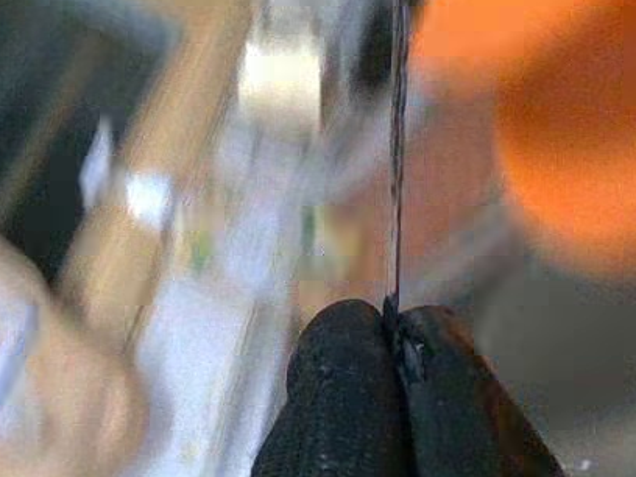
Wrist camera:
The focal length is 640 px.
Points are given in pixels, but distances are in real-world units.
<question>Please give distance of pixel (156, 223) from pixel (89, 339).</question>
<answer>0.118 metres</answer>
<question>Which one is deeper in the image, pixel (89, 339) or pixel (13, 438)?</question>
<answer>Pixel (89, 339)</answer>
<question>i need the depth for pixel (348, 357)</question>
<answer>0.075 metres</answer>
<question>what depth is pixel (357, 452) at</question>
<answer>0.061 metres</answer>
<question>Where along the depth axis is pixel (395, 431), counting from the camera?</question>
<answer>0.065 metres</answer>
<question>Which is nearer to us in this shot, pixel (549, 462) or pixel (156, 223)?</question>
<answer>Pixel (549, 462)</answer>
